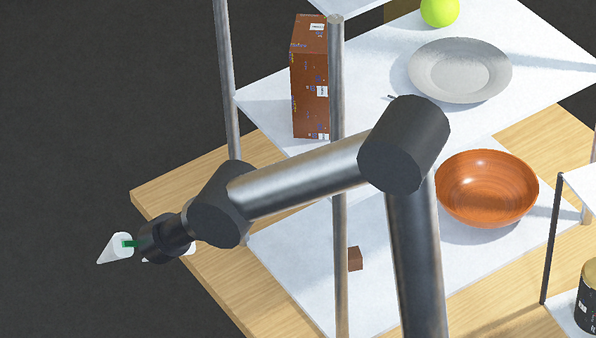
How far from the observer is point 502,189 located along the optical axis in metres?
2.17

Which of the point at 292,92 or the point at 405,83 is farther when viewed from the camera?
the point at 405,83

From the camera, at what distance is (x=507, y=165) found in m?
2.18

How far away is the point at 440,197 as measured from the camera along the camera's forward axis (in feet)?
6.99

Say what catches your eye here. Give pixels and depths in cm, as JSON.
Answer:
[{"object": "block", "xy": [354, 259], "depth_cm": 204.1}, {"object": "box", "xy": [310, 77], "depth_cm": 174.1}]

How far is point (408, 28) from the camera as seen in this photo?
1998 mm

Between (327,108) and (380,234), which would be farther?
(380,234)

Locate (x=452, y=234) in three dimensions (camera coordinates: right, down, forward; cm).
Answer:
(25.7, 10.9, 211.0)

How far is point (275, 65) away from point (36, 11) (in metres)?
0.82

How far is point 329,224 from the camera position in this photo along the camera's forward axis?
2137 millimetres

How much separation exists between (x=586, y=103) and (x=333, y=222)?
6.720ft

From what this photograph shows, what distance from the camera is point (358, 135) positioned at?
1393 millimetres

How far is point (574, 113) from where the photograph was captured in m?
3.58

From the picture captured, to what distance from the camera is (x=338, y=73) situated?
1544 mm

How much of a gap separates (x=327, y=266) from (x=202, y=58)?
72.94 inches

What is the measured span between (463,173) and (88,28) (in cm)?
205.1

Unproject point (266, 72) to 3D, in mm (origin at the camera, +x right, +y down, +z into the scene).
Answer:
(-95, -285, 3765)

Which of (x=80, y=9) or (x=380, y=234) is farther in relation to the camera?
(x=80, y=9)
